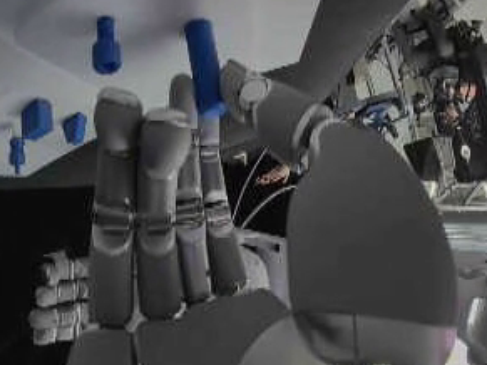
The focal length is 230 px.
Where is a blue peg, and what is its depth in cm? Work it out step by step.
Pixel: (203, 67)
Edges: (197, 18), (212, 113)
Apparent size = √((212 − 197)² + (113 − 18)²) = 96 px
Real size ≈ 4.4 cm
Depth = focal length × real size ÷ apparent size = 230 × 4.4 ÷ 96 = 10.5 cm
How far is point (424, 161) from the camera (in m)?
2.19
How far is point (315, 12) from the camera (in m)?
0.15
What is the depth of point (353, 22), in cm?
17.5
